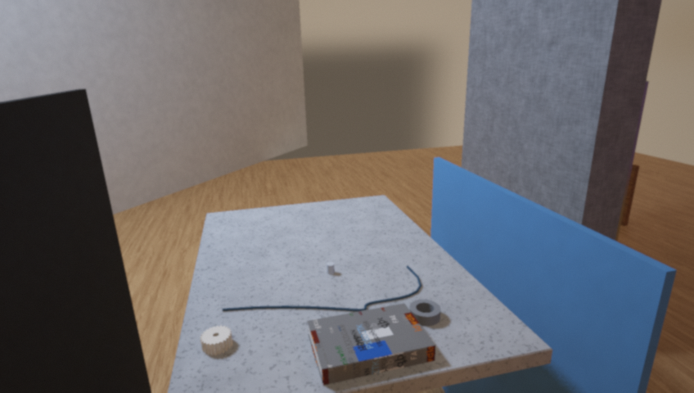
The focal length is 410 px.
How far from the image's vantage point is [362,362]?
595mm

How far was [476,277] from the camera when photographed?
1215mm

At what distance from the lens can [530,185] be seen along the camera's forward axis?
5.756 feet

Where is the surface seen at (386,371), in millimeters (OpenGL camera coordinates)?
(59, -258, -612)

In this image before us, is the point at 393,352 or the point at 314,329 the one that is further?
the point at 314,329

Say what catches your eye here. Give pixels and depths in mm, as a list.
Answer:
- gear (216,340): 658 mm
- book (368,343): 631 mm

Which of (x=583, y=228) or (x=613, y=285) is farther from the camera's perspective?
(x=583, y=228)

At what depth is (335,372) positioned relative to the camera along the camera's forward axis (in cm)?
58.8

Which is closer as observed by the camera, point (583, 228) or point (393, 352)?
point (393, 352)

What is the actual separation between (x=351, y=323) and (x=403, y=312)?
0.093 m

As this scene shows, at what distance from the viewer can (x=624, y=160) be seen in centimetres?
146.2

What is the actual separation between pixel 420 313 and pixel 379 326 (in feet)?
0.283

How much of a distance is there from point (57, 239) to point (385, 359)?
28.67 inches

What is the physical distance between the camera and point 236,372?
618 mm

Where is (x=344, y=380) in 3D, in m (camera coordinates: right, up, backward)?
(-0.003, -0.265, -0.596)

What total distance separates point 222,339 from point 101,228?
67.0 centimetres

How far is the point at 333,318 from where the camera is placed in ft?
2.273

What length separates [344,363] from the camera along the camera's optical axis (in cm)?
59.0
